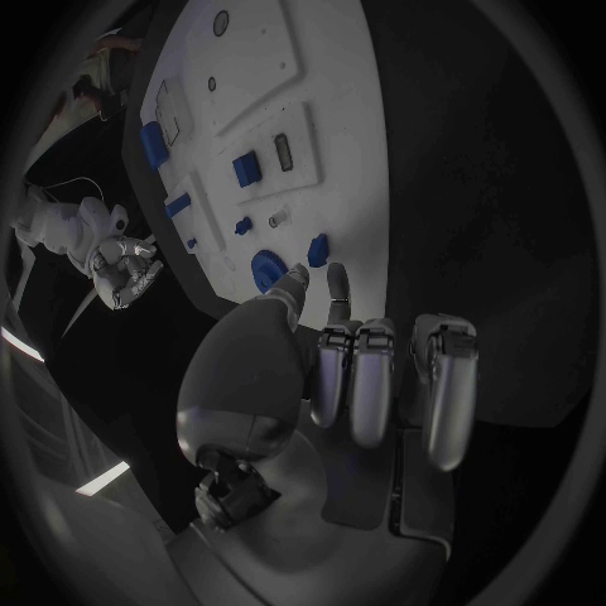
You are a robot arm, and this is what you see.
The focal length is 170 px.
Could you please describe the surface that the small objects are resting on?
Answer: They are resting on a pale, white or light grey tabletop.
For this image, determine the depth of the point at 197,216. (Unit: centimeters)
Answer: approx. 22.6 centimeters
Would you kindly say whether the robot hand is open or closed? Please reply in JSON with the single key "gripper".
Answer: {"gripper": "open"}
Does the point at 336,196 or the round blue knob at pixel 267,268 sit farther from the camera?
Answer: the round blue knob at pixel 267,268
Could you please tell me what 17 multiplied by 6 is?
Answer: It is 102.
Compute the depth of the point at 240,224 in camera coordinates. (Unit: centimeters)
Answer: approx. 18.9 centimeters
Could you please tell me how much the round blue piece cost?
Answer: I'm sorry, but I can't tell the price of the round blue piece from the photo.
